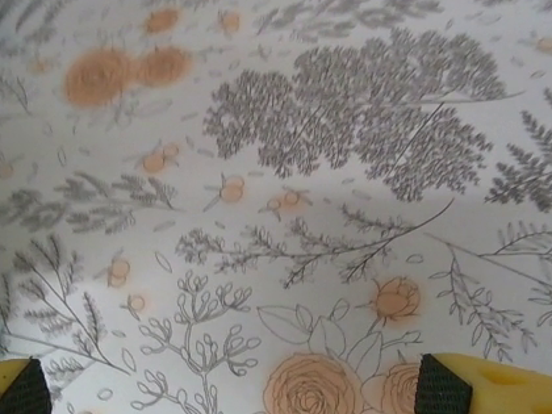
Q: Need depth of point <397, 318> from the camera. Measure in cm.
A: about 22.5 centimetres
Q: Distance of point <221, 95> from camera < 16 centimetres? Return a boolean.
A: false
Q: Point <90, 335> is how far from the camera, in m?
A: about 0.234 metres
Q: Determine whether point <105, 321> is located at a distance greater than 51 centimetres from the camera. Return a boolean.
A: false
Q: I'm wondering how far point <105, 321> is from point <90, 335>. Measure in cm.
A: about 1.0 centimetres
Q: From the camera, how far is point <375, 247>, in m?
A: about 0.239 metres
